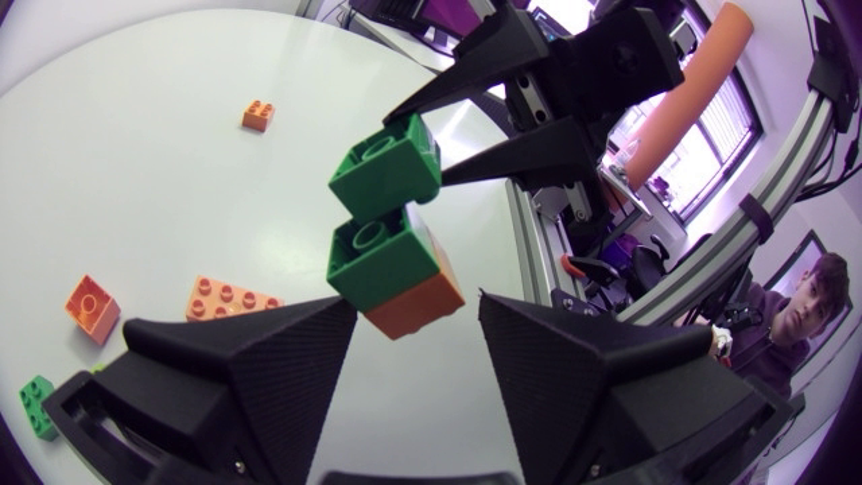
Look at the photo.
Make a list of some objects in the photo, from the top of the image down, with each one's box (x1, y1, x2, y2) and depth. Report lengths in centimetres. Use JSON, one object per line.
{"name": "computer monitor", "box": [416, 0, 529, 39], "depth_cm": 115.8}
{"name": "computer monitor", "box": [531, 7, 571, 42], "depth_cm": 137.8}
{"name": "orange toy brick", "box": [242, 100, 275, 132], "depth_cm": 30.2}
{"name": "black office chair", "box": [563, 233, 711, 313], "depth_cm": 130.8}
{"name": "orange toy brick", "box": [364, 237, 465, 340], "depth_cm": 9.9}
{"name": "orange toy brick", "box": [186, 276, 284, 322], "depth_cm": 15.7}

